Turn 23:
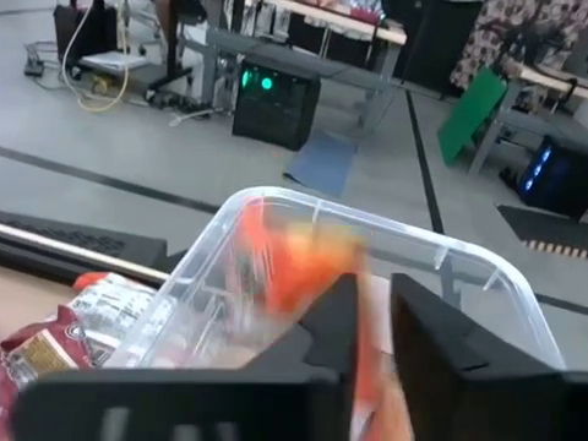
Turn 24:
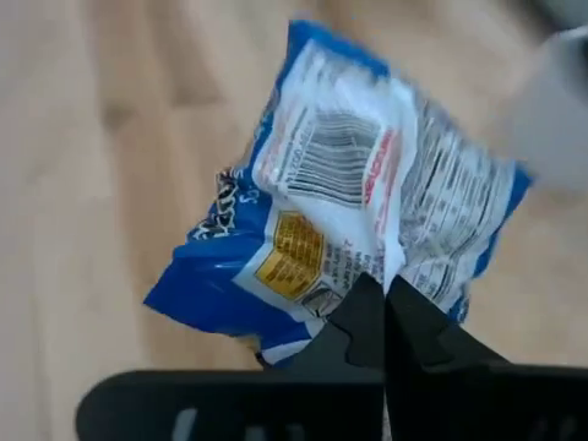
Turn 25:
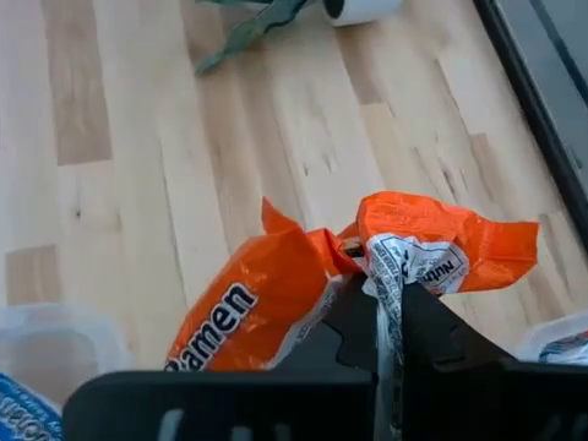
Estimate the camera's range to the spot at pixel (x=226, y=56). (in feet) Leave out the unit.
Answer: 1.5
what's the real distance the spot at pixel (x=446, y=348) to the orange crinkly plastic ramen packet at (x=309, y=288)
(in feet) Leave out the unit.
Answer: 0.2
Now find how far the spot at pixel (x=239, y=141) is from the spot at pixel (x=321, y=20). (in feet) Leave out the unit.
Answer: 0.7
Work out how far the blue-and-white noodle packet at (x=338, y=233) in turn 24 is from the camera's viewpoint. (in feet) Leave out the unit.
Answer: 0.3
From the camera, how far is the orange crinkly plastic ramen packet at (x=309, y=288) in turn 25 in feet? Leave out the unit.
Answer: 0.4
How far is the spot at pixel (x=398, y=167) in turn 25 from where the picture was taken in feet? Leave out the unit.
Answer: 1.4
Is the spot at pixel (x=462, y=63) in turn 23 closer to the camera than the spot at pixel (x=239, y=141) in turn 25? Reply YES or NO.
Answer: NO
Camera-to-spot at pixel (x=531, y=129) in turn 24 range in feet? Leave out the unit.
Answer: 0.8
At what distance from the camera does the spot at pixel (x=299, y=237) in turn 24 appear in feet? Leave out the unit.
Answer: 0.3
